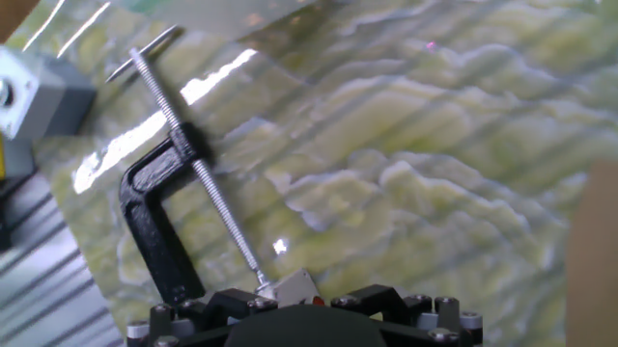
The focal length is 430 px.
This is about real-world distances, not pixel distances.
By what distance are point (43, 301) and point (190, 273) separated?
23.9cm

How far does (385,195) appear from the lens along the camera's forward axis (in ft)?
1.244

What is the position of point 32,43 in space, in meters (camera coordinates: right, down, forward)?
(-0.331, -0.149, 0.518)

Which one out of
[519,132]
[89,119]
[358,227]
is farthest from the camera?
[89,119]

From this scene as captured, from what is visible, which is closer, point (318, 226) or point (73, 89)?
point (318, 226)

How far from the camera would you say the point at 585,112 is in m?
0.320

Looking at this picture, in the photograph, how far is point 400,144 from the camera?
371 millimetres

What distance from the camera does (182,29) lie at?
0.443 metres

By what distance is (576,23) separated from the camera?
31.8cm

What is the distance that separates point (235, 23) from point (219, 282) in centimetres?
25.5

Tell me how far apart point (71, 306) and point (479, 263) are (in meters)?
0.473

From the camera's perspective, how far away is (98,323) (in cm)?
52.0

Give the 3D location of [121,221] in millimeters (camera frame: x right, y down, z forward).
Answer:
(-214, 58, 492)

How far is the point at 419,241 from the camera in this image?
37.2 centimetres

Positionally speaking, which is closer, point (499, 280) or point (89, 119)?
point (499, 280)

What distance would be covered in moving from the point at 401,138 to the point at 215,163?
18.8 centimetres

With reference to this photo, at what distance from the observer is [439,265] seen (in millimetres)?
367

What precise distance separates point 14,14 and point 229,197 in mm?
361

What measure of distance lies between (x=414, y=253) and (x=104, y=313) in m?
0.373

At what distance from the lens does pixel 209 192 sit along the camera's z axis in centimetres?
41.4

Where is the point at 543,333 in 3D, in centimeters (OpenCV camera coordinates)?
(18.0, 12.7, 34.1)

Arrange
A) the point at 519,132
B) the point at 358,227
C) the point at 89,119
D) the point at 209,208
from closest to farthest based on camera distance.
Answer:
the point at 519,132 < the point at 358,227 < the point at 209,208 < the point at 89,119

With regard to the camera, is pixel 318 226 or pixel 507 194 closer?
pixel 507 194
